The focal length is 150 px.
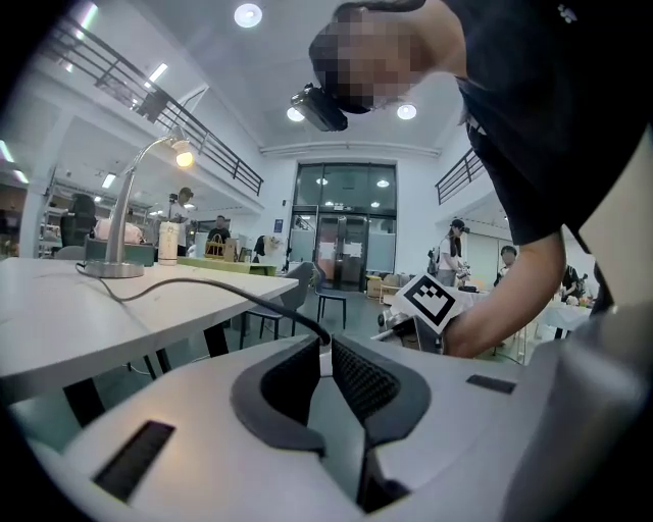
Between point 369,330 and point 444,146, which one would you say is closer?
point 369,330

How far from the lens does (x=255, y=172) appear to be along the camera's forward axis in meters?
4.528

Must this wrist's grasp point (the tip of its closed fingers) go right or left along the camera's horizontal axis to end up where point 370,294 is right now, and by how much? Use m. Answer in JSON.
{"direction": "right", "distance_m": 1.145}

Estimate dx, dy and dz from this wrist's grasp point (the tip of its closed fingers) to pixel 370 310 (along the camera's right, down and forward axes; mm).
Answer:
(853, 922, 2722)

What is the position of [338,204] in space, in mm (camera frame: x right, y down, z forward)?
(395, -1836, 4894)

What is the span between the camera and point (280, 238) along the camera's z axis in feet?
15.762

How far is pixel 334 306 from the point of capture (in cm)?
290.3

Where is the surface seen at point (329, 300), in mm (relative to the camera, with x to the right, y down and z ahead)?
(64, 901, 3376)

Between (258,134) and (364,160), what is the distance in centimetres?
374.8

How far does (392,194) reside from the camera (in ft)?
15.288

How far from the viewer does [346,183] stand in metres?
4.913

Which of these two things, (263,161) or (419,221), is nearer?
(419,221)

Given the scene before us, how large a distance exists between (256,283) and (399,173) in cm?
556.2

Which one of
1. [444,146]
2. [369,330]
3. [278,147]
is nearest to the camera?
[369,330]

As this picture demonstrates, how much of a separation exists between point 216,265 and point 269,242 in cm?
333.0

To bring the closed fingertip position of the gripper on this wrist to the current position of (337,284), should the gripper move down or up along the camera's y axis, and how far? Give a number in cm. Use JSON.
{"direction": "down", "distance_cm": 73.8}

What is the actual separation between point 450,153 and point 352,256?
437.7cm

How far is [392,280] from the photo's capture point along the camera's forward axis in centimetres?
354.1

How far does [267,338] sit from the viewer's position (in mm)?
1407

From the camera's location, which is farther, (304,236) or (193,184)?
(304,236)

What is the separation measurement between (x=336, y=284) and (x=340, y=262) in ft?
2.378

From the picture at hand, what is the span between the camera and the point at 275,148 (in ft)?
14.980

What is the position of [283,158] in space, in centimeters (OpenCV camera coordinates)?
(-157.3, -372.3, 494.2)

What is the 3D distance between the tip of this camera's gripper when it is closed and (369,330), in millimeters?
2043

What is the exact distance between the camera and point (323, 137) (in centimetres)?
433.6

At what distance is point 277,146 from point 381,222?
4493mm

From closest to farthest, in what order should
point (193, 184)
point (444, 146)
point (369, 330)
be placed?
point (369, 330), point (193, 184), point (444, 146)
